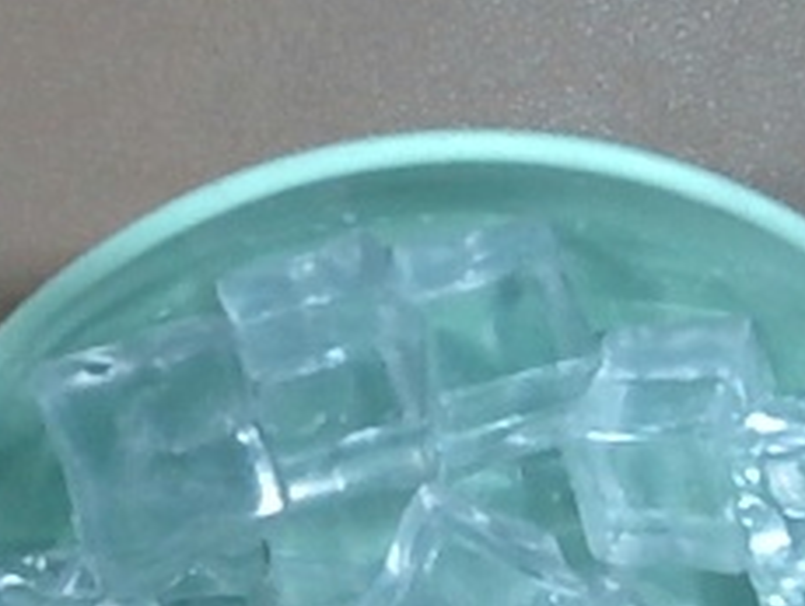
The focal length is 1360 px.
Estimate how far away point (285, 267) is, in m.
0.15
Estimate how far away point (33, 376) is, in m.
0.14
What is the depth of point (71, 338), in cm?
14.0
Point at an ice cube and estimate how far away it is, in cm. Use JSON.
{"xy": [152, 422], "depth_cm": 15.0}
